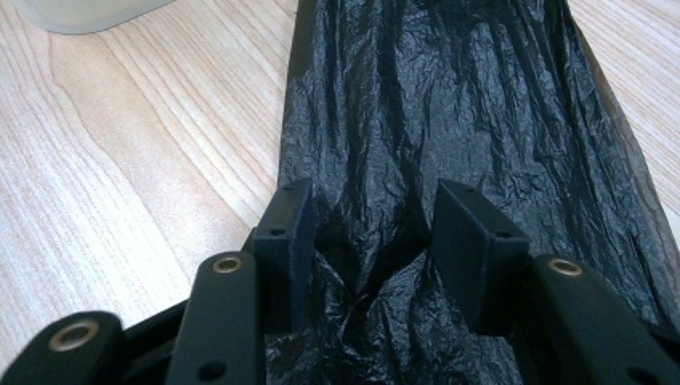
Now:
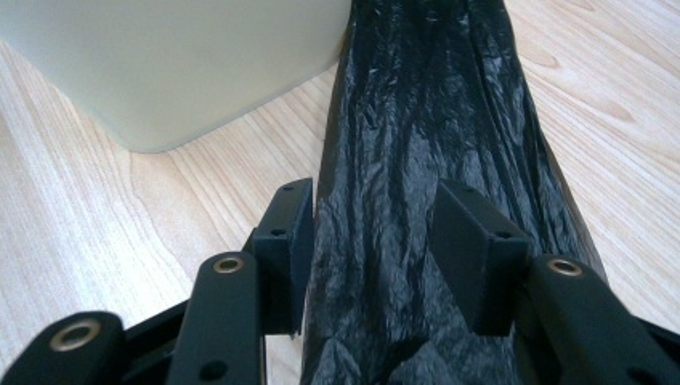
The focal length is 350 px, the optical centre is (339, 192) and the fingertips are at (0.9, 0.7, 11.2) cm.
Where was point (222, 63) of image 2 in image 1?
out of view
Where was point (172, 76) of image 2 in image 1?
out of view
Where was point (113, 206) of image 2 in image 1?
[26, 95]
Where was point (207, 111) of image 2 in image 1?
out of view
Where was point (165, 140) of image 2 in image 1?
[92, 13]
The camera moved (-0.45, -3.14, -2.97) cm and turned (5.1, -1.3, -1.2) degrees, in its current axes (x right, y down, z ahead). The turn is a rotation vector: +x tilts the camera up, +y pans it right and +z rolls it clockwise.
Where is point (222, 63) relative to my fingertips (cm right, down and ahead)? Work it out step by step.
In image 1: out of view, so can't triangulate
Depth by eye ≈ 14.8 cm
Right of the camera = (x - centre x) * depth / focal length = (222 - 339) * 14.8 / 350 = -4.9 cm
Down from the camera = (y - centre y) * depth / focal length = (63 - 192) * 14.8 / 350 = -5.5 cm
Offset = (right, down, depth) - fingertips = (-4.9, -5.5, 14.8) - (0.9, 0.7, 11.2) = (-5.8, -6.2, 3.6) cm
Between the fingers? no
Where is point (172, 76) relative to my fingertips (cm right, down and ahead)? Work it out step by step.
In image 1: out of view, so can't triangulate
Depth by eye ≈ 13.8 cm
Right of the camera = (x - centre x) * depth / focal length = (172 - 339) * 13.8 / 350 = -6.6 cm
Down from the camera = (y - centre y) * depth / focal length = (76 - 192) * 13.8 / 350 = -4.6 cm
Offset = (right, down, depth) - fingertips = (-6.6, -4.6, 13.8) - (0.9, 0.7, 11.2) = (-7.5, -5.3, 2.6) cm
Between the fingers? no
